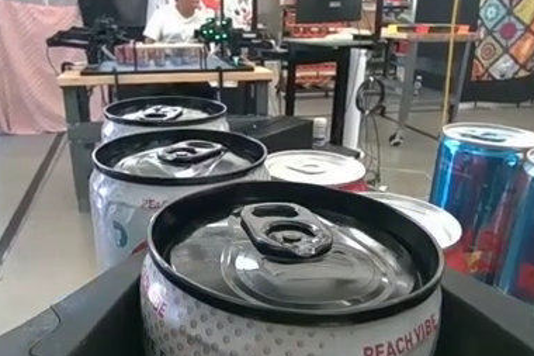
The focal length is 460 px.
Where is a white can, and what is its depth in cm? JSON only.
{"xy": [166, 111], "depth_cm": 19.9}
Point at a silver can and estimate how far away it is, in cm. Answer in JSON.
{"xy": [291, 307], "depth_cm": 6.2}
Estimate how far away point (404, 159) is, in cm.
372.8
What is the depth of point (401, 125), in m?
4.239
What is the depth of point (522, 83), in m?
5.286
